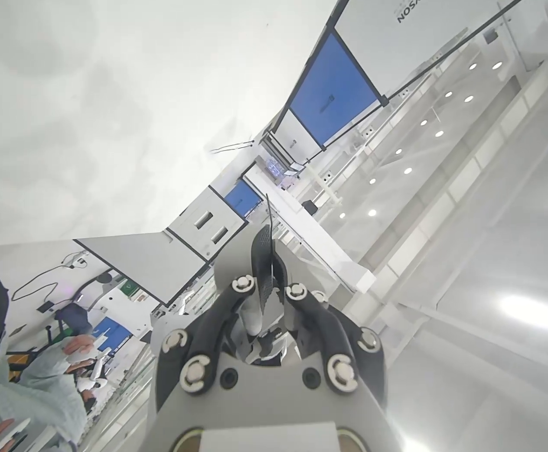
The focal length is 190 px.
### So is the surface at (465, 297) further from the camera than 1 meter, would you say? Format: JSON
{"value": true}

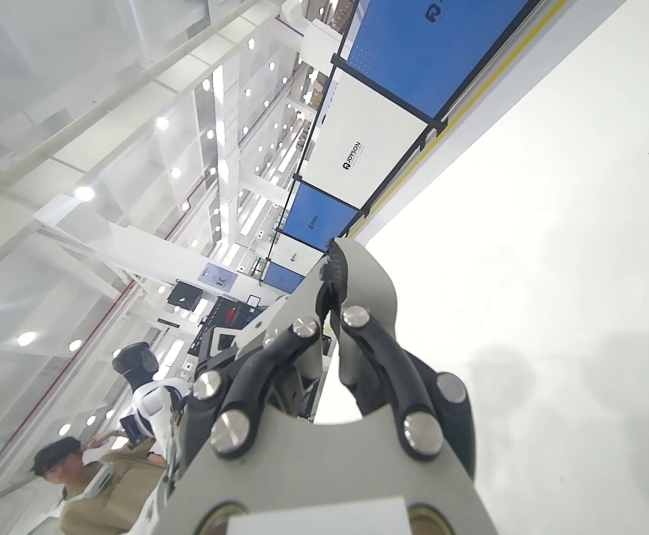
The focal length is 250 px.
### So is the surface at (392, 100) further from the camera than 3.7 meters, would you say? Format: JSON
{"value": false}

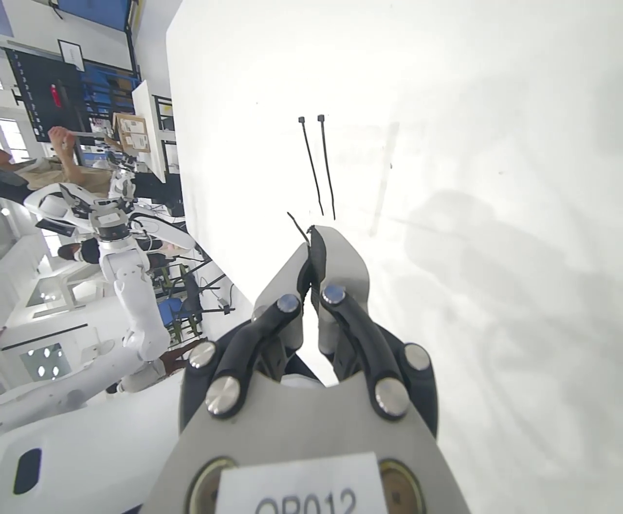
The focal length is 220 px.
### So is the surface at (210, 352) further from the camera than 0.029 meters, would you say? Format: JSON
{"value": true}

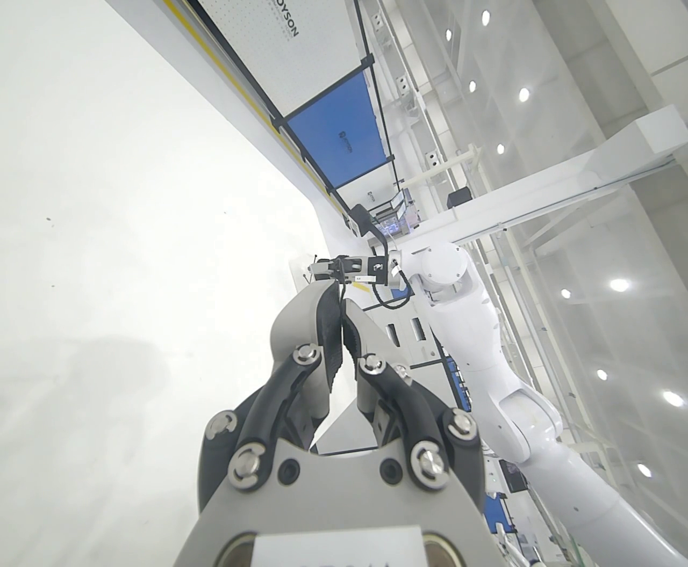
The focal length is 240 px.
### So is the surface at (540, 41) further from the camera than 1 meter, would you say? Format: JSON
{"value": true}

